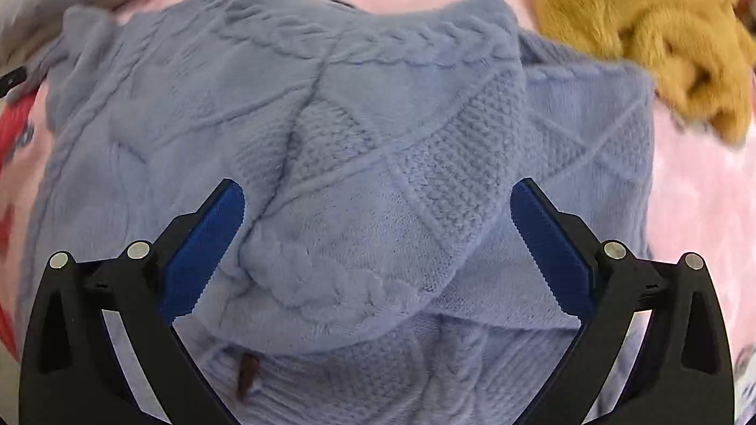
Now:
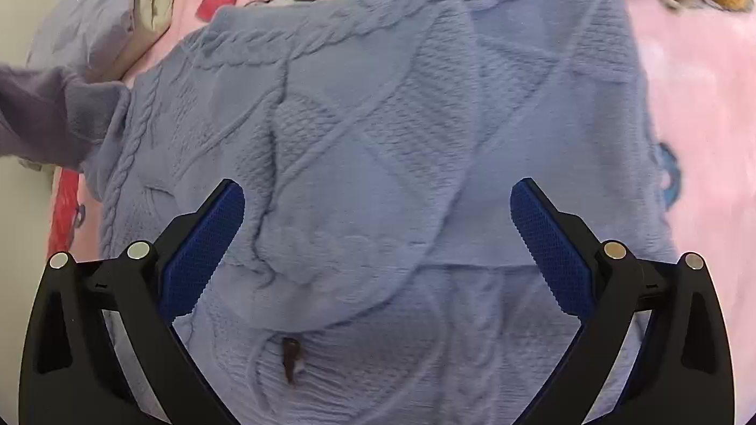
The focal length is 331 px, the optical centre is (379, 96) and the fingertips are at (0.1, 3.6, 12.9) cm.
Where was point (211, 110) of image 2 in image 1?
[219, 83]
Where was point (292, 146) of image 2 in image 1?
[318, 158]
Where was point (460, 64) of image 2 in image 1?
[511, 129]
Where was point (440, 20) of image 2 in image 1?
[499, 78]
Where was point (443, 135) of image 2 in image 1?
[480, 192]
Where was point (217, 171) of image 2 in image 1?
[212, 154]
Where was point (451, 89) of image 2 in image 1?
[498, 150]
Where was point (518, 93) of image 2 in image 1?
[544, 169]
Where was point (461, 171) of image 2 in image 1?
[486, 230]
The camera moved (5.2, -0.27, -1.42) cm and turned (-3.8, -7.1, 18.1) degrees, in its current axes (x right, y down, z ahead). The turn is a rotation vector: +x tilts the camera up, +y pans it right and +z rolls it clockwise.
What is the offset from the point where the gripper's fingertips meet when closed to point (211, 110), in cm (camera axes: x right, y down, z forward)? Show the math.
Same point in image 1: (219, 83)
Lens distortion: too large to triangulate
Depth ≈ 25.5 cm
Right of the camera ≈ -14.3 cm
Down from the camera ≈ 1.2 cm
Offset = (right, down, depth) − fingertips = (-14.3, 1.2, 25.5) − (0.1, 3.6, 12.9) = (-14.4, -2.4, 12.6) cm
Would closing now pinch that exact spot? no
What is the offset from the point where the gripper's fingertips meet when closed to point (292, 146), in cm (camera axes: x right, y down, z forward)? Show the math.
Same point in image 1: (318, 158)
Lens distortion: small
Without the rotation = (318, 158) rotated by (3.8, 7.1, -18.1) degrees = (378, 144)
Parallax in x = 378 − 292 = 86 px
Pixels from centre = 378 − 379 = -1 px
Depth = (focal length × move right − pixels from centre × move ahead) / parallax = (331 × 5.2 − (-1) × (-1.42)) / 86 = (1721.2 − 1.42) / 86 = 1719.78 / 86 = 20.0 cm
Right of the camera ≈ -5.5 cm
Down from the camera ≈ 3.1 cm
Offset = (right, down, depth) − fingertips = (-5.5, 3.1, 20.0) − (0.1, 3.6, 12.9) = (-5.6, -0.5, 7.1) cm
Would closing now pinch that exact spot? no
